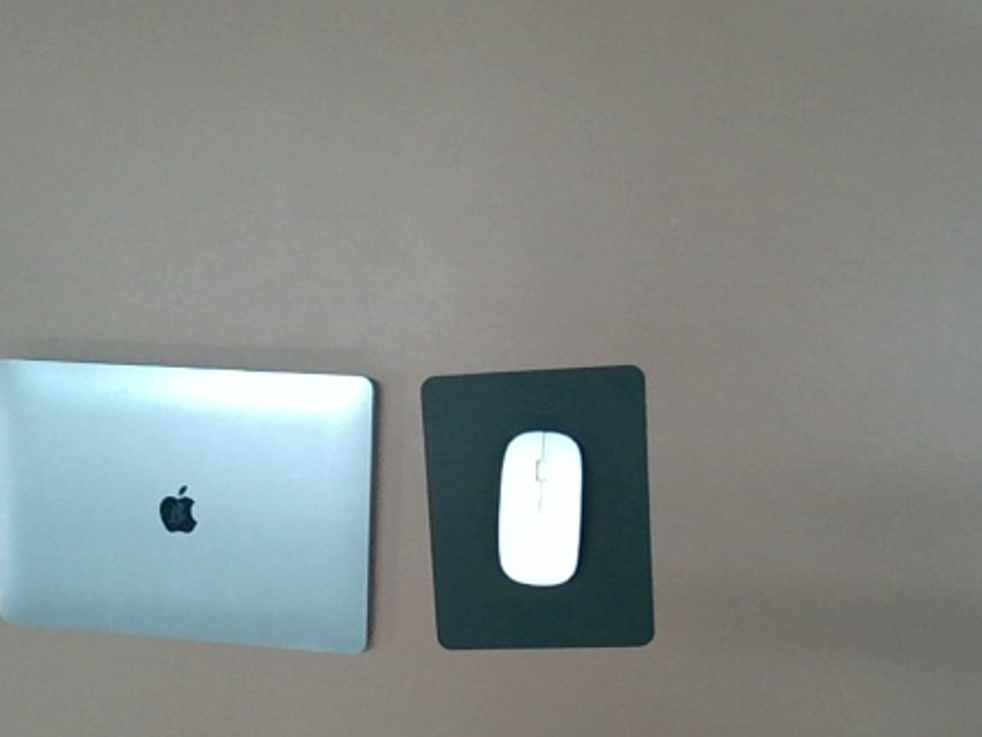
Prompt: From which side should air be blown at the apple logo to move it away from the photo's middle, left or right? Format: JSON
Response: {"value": "right"}

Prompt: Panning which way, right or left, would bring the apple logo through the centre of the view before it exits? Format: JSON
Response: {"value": "left"}

